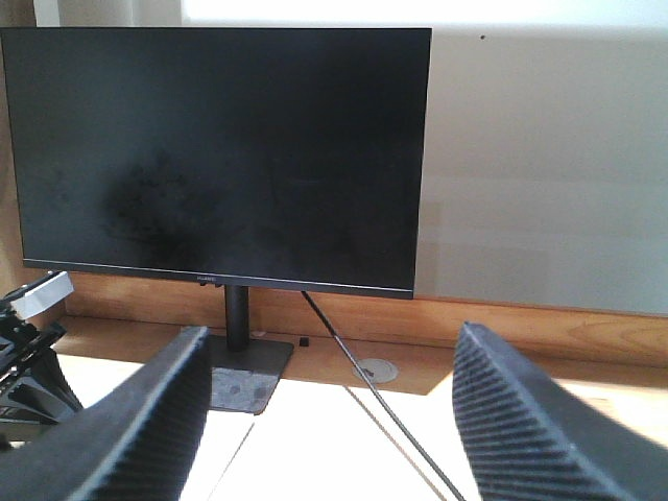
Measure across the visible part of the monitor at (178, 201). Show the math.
Real span ≈ 53.7 cm
Edge pixels: (19, 201), (419, 201)
Apparent span = 419 - 19 = 400 px
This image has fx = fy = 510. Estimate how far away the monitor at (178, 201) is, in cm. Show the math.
Depth = focal length * real span / apparent span = 510 * 53.7 / 400 = 68.5 cm
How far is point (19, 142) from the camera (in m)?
0.69
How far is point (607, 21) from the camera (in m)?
1.22
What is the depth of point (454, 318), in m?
0.86
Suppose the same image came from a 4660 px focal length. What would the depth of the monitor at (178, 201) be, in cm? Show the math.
Depth = focal length * real span / apparent span = 4660 * 53.7 / 400 = 625.6 cm
